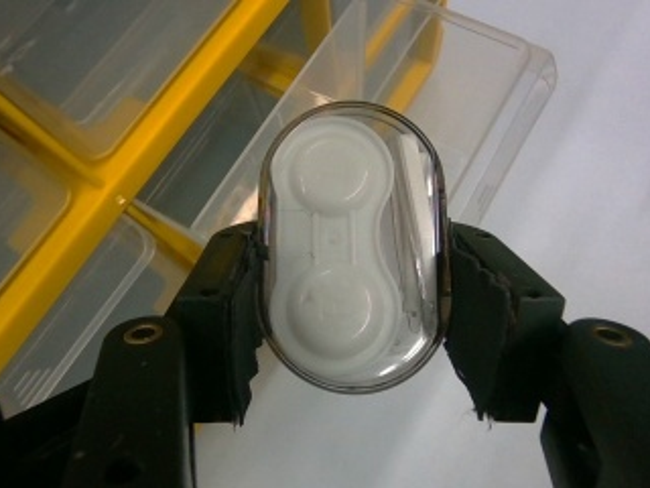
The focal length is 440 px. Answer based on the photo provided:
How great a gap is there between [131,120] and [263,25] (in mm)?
60

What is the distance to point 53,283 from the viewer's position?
126 millimetres

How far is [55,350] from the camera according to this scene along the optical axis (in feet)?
0.447

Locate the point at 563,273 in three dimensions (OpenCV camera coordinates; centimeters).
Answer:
(17.2, 2.1, 32.4)

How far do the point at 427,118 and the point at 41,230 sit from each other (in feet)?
1.044

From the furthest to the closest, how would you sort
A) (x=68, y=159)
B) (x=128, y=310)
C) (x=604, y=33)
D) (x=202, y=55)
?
(x=604, y=33), (x=128, y=310), (x=202, y=55), (x=68, y=159)

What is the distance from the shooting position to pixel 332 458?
0.294 meters

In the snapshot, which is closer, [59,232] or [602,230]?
[59,232]

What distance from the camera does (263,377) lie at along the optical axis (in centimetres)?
31.4

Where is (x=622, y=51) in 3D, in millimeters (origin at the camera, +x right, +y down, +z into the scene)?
(253, -164, 382)

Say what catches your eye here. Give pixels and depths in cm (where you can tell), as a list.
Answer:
- organizer (112, 173): 13.1 cm
- small oval case (350, 245)
- clear drawer (488, 92)

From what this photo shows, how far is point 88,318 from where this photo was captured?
0.463 ft

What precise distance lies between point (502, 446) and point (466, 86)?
0.283m

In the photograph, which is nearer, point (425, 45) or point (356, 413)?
point (356, 413)

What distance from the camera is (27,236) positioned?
12.3 centimetres

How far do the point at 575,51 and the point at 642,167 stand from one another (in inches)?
4.62

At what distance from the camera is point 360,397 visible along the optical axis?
1.002 ft

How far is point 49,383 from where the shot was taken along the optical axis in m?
0.137
